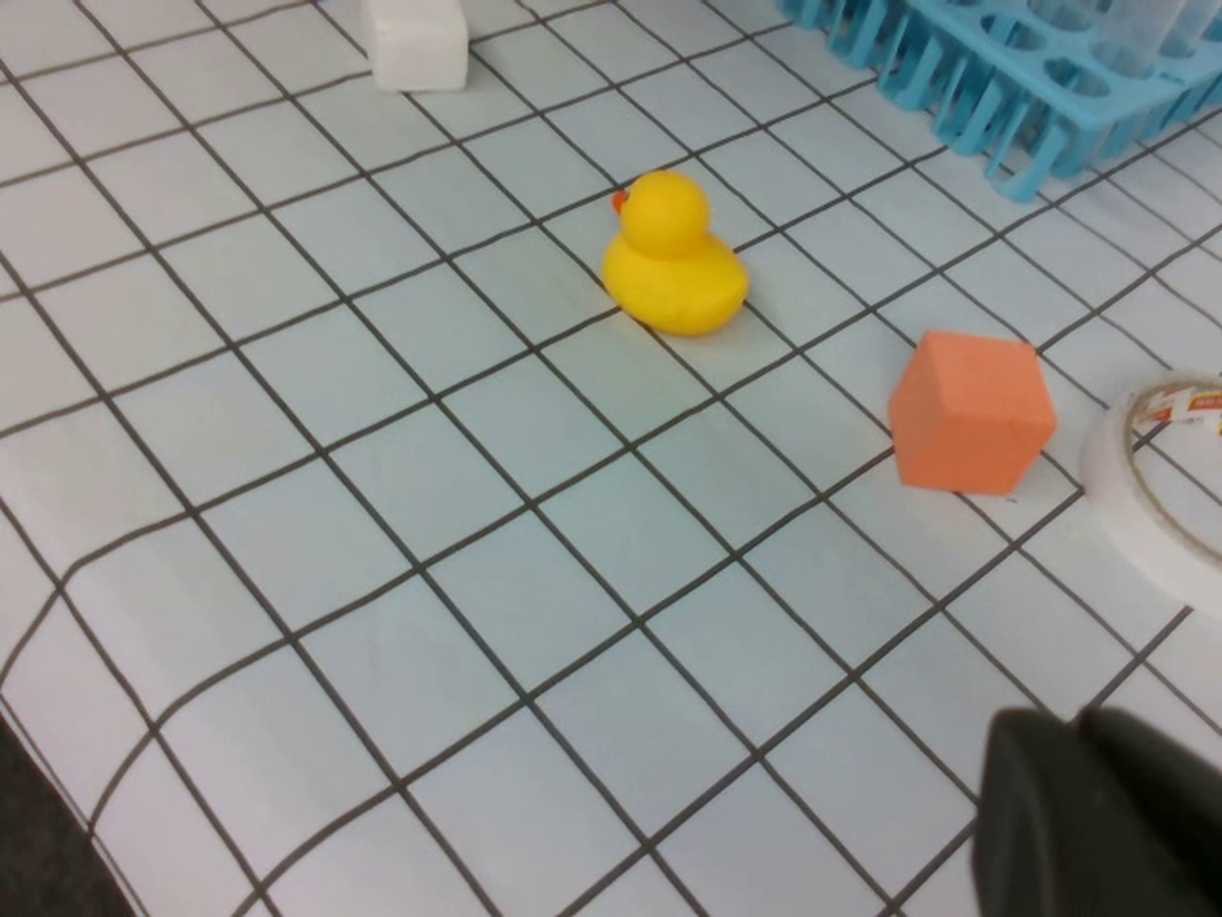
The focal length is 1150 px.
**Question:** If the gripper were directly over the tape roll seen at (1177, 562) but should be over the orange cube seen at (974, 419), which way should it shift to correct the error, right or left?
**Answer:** left

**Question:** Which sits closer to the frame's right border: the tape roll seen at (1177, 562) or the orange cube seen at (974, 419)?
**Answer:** the tape roll

